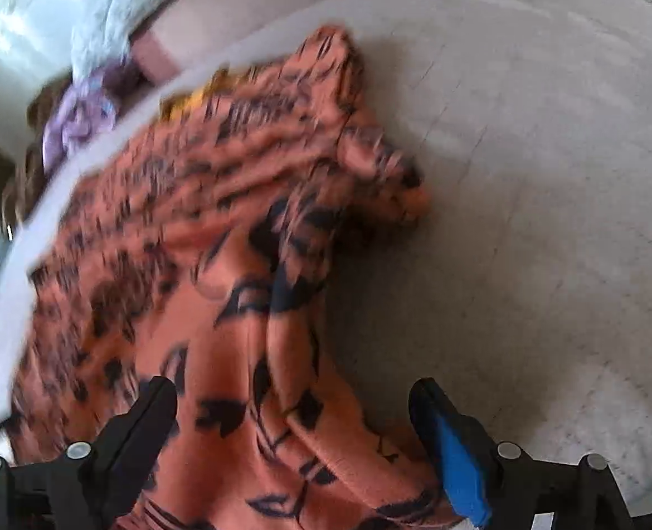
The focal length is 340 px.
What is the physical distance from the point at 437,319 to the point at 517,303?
36mm

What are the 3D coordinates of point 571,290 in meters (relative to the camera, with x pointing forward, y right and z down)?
(0.117, 0.104, 0.009)

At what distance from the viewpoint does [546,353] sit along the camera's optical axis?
111 mm

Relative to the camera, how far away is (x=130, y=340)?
7.92 inches

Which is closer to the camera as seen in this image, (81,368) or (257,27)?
(81,368)

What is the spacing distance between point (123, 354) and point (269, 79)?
0.841 ft

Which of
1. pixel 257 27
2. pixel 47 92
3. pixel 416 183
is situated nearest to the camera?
pixel 416 183

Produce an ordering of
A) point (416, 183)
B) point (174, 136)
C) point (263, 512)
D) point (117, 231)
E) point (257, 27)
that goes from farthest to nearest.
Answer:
point (257, 27) → point (174, 136) → point (117, 231) → point (416, 183) → point (263, 512)

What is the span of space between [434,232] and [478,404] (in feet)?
0.267

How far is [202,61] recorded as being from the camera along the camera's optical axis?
509 millimetres

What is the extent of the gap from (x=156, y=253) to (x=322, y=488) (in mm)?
192

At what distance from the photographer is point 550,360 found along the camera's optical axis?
0.358ft

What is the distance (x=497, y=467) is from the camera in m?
0.064

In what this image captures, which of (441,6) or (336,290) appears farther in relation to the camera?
(441,6)

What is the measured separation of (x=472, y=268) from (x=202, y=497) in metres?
0.145

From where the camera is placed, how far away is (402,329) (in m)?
0.142

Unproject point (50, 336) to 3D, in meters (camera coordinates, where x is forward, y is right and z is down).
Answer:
(0.262, -0.279, 0.071)

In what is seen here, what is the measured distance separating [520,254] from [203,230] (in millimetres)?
179

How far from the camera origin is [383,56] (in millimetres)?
260

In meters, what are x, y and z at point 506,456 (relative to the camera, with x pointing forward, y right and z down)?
(0.066, 0.046, 0.045)

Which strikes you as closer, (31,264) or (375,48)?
(375,48)

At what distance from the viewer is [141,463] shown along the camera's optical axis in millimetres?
69

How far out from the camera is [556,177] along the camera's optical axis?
5.63 inches
